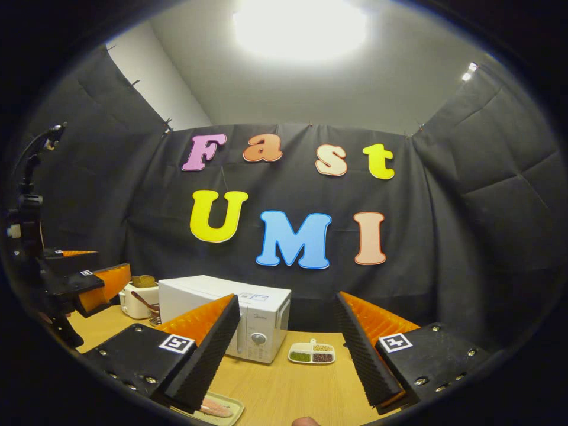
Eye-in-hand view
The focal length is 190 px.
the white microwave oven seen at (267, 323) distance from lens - 40 cm
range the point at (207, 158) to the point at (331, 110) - 183 cm
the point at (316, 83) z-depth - 170 cm
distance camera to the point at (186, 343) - 6 cm
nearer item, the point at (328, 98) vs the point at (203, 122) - the point at (328, 98)
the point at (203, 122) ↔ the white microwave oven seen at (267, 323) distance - 287 cm
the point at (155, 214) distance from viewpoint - 94 cm
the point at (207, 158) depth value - 109 cm
